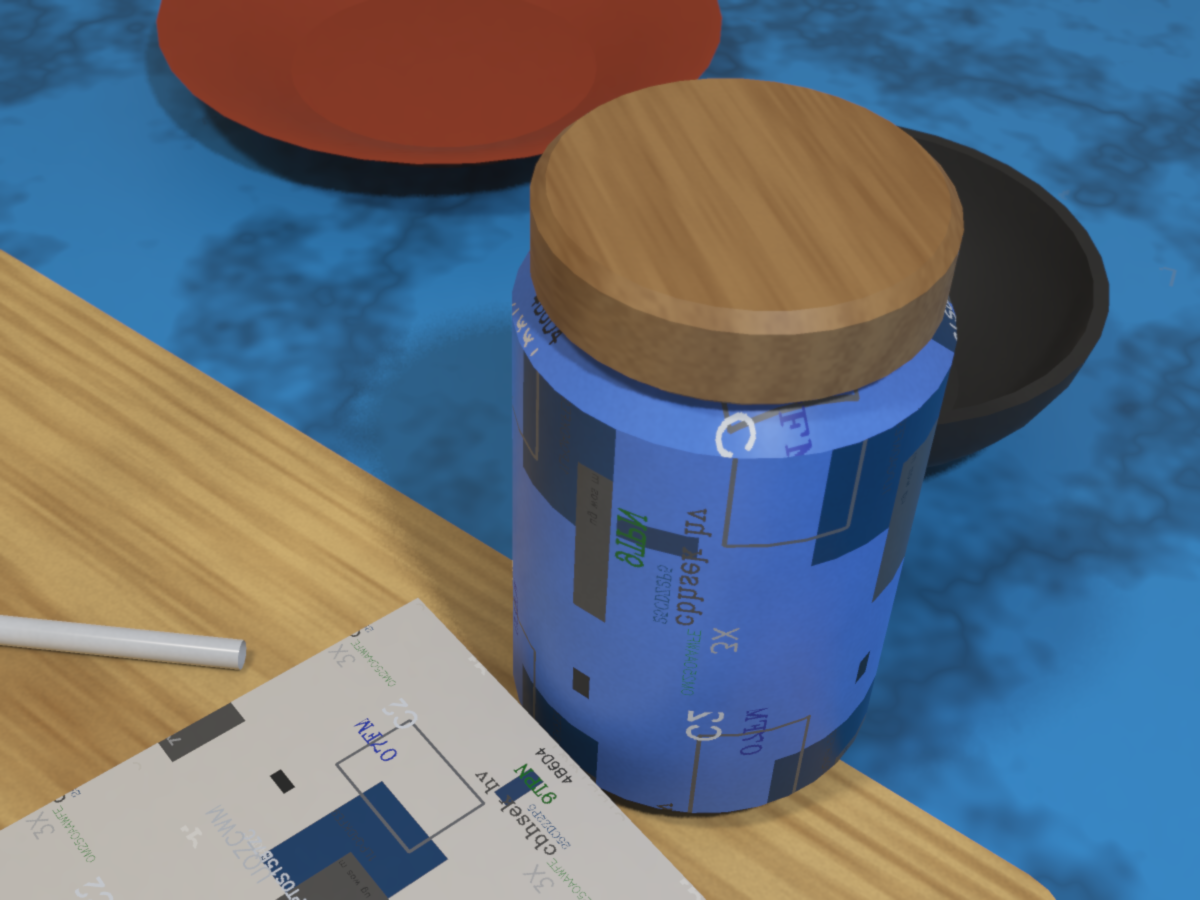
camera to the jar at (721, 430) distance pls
20.2 cm

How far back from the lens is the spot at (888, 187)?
21.1 cm

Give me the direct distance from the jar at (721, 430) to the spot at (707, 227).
2.6 cm

